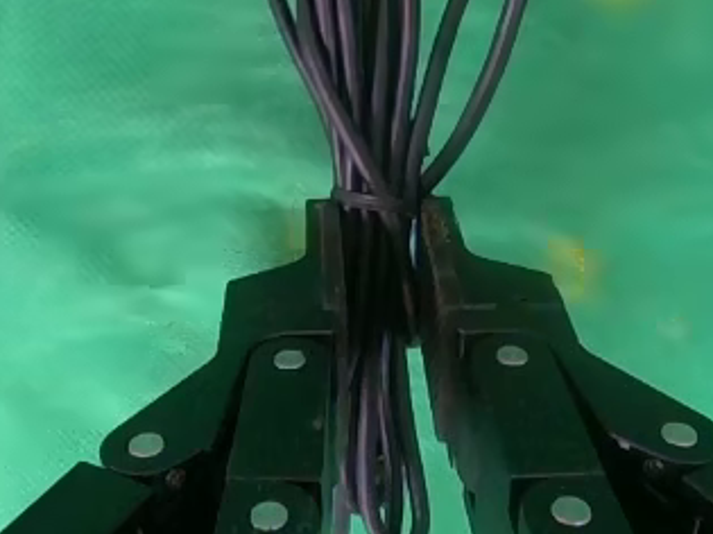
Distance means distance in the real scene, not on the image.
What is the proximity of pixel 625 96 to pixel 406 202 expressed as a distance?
64 mm

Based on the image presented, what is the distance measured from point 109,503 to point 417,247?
71mm

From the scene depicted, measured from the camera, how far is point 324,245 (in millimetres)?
142

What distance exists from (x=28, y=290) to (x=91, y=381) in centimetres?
2.2

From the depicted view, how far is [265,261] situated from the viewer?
0.192 m

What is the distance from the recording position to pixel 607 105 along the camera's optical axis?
7.57 inches

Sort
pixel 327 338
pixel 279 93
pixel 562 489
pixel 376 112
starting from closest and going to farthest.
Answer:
pixel 562 489
pixel 327 338
pixel 376 112
pixel 279 93

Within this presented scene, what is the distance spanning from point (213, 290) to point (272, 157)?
0.029 m

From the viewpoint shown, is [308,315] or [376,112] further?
[376,112]

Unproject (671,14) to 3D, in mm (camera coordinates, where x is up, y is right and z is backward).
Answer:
(48, 60, -189)

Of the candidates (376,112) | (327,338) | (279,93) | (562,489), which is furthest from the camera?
(279,93)

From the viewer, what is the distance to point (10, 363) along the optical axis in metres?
0.192

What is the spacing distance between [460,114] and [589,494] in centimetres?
10.9

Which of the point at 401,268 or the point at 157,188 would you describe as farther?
the point at 157,188

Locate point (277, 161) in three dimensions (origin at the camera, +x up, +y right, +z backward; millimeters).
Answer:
(20, -15, -187)

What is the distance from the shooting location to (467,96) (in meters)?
0.188

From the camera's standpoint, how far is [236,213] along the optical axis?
0.189m

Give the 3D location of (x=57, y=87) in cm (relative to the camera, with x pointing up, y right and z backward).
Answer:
(3.3, -5.5, -17.7)

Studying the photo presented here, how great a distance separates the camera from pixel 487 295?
5.09 inches

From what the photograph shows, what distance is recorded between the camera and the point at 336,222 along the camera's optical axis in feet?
0.487

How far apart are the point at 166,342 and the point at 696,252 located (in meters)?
0.109

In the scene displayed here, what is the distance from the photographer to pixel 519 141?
0.192 meters

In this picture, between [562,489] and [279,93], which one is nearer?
[562,489]
